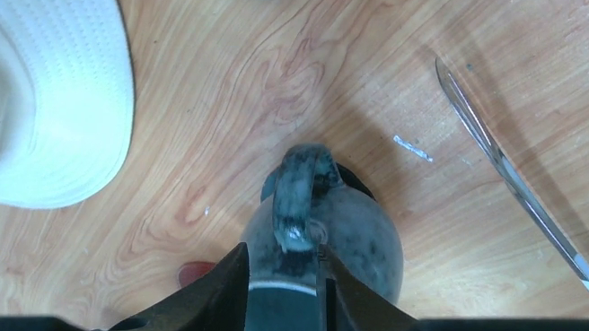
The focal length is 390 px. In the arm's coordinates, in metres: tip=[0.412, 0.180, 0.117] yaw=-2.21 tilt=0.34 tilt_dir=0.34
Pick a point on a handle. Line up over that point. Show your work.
Handle: pixel (307, 174)
Spot straight below the gripper: (298, 223)
Error right in the image ≈ 0.000 m
Error up in the image ≈ 0.015 m
Image right, in the arm's axes = (cos(yaw), sin(yaw)) = (cos(-2.21), sin(-2.21)) = (-0.597, -0.803)
Image up, in the arm's axes = (-sin(yaw), cos(yaw)) = (0.803, -0.597)
Move = error right * image right + error up * image up = 0.000 * (-0.597, -0.803) + 0.015 * (0.803, -0.597) = (0.012, -0.009) m
Goal = tip + move = (0.412, 0.180) + (0.012, -0.009) = (0.424, 0.171) m
Distance to move = sqrt(0.012^2 + (-0.009)^2) = 0.015 m
Lined up to begin with (within 0.02 m)? 0.015 < 0.02, so yes
